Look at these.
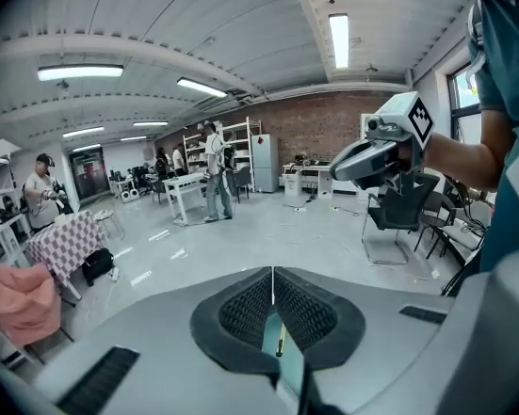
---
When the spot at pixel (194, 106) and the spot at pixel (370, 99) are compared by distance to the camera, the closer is the spot at pixel (370, 99).
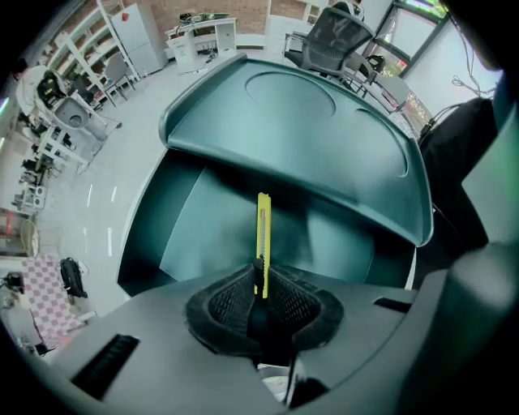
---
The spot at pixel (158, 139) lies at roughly one hundred forty-five centimetres from the camera.
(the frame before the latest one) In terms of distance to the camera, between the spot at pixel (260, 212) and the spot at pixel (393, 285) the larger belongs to the spot at pixel (260, 212).
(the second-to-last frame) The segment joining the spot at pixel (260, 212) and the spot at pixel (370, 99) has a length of six hundred ten centimetres.
